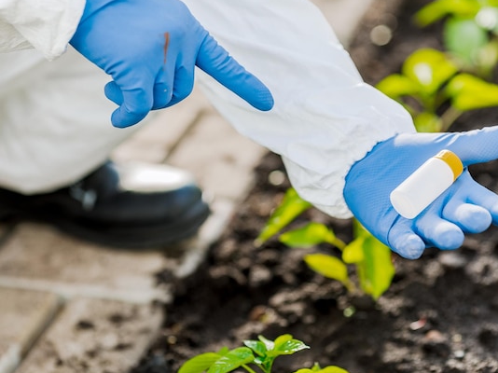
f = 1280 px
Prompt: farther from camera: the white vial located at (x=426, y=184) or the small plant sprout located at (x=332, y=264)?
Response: the small plant sprout

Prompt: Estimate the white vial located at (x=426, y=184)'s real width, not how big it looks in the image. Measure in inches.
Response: 1.1 in

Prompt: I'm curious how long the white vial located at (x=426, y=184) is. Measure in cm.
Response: 6.9 cm

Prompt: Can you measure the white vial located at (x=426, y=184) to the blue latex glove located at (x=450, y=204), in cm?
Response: 3.0 cm

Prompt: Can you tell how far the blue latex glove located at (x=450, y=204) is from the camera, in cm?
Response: 109.4 cm

